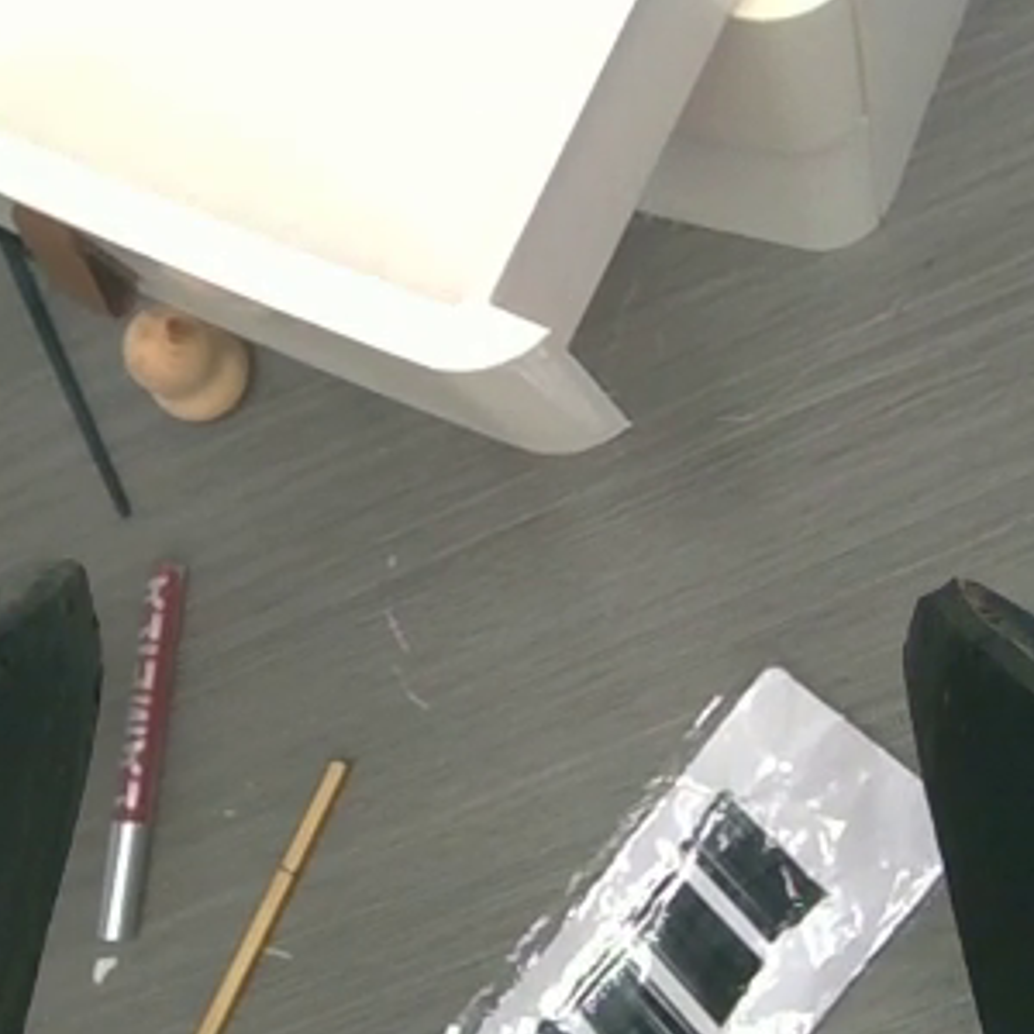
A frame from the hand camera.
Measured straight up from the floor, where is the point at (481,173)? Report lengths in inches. 6.4
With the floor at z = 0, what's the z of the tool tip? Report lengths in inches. 13.6
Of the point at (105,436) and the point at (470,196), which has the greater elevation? point at (470,196)
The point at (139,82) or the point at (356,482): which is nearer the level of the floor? point at (356,482)
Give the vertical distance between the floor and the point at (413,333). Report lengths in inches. 8.6
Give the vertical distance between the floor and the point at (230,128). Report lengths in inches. 6.4
